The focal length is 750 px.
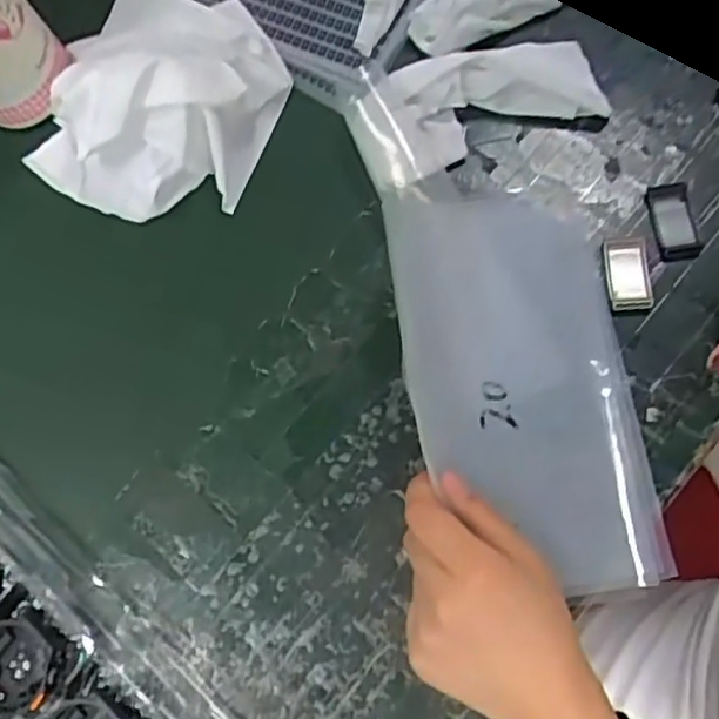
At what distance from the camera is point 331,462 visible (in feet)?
1.451

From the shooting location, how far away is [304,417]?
449 millimetres

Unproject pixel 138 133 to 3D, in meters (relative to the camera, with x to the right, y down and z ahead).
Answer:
(-0.136, -0.139, 0.462)

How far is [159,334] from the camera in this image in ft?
1.796

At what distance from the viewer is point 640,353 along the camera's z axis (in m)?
0.438

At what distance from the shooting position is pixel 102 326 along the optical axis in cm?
54.5

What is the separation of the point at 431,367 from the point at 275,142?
0.171m

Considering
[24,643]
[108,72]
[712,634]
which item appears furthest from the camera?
[712,634]

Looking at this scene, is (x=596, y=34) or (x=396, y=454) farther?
(x=596, y=34)

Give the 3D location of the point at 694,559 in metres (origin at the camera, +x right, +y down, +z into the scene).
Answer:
(0.291, 0.174, 0.654)

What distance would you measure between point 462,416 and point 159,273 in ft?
0.759

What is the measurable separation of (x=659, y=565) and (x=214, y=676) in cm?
25.0

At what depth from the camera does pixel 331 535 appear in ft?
1.412

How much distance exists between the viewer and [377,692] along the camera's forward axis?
1.334 feet

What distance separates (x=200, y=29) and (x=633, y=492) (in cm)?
39.9

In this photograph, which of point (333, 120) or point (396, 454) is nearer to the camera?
point (396, 454)

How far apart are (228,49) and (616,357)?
0.315 meters

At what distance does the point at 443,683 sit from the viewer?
1.236 feet

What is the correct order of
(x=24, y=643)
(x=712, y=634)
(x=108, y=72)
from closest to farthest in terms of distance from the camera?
(x=24, y=643)
(x=108, y=72)
(x=712, y=634)

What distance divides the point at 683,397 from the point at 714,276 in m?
0.078

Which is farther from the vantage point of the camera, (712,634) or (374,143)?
(712,634)

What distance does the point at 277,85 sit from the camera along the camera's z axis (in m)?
0.499

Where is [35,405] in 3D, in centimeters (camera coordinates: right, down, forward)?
(-25.0, 3.6, 58.2)
